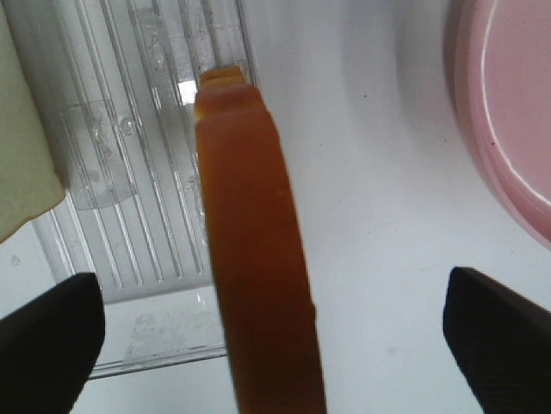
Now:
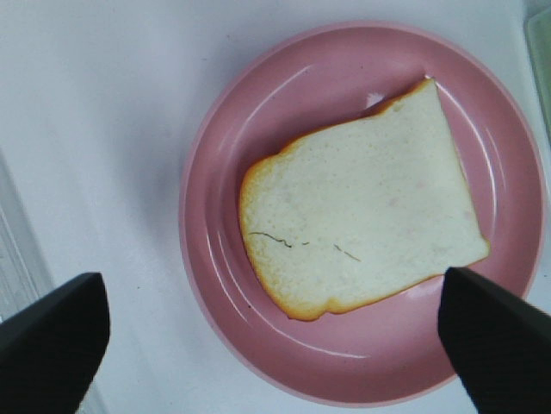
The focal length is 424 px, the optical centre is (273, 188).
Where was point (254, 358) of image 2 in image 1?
[498, 198]
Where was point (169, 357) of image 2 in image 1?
[377, 185]
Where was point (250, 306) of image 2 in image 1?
[493, 142]
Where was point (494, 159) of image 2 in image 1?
out of view
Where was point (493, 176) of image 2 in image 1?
out of view
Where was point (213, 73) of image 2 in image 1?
out of view
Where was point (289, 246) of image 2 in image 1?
out of view
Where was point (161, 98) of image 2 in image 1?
out of view
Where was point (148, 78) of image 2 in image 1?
out of view
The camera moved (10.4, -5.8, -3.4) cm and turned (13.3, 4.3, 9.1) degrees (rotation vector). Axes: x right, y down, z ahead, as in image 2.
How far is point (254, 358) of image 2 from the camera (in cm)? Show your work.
In image 1: (498, 198)
Lens distortion: small
Corrected for the turn = (498, 198) rotated by (-13.3, -4.3, -9.1) degrees = (470, 263)
Shift in x = 470 - 254 = 216 px
Pixels from centre = 470 - 273 = 197 px
Depth = (focal length × move right - pixels from centre × move ahead) / shift = (424 × 10.4 - 197 × (-3.4)) / 216 = (4409.6 - (-669.8)) / 216 = 5079.4 / 216 = 23.5 cm
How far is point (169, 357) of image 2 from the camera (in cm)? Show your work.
In image 1: (377, 185)
Lens distortion: small
Corrected for the turn = (377, 185) rotated by (-13.3, -4.3, -9.1) degrees = (352, 270)
Shift in x = 352 - 169 = 183 px
Pixels from centre = 352 - 273 = 79 px
Depth = (focal length × move right - pixels from centre × move ahead) / shift = (424 × 10.4 - 79 × (-3.4)) / 183 = (4409.6 - (-268.6)) / 183 = 4678.2 / 183 = 25.6 cm
